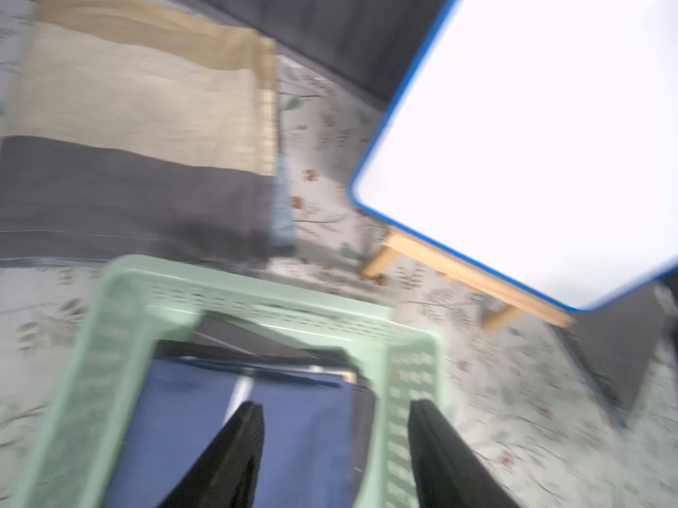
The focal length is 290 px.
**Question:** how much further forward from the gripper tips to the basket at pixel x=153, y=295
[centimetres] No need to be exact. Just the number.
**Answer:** 13

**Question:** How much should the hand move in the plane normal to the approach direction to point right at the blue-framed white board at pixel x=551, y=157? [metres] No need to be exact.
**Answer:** right: 0.16, up: 0.05

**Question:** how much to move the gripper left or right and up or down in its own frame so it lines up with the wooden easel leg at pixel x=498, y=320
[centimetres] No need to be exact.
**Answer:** right: 20, down: 14

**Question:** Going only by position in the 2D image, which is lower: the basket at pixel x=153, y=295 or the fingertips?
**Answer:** the fingertips

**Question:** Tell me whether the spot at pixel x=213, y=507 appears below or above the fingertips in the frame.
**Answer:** below

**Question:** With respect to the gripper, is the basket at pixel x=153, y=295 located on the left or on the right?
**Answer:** left

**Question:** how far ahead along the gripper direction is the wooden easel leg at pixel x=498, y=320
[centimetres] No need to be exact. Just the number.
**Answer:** 21

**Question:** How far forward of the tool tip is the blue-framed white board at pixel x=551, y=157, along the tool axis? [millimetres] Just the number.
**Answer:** 156

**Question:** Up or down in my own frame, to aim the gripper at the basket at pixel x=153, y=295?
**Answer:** down

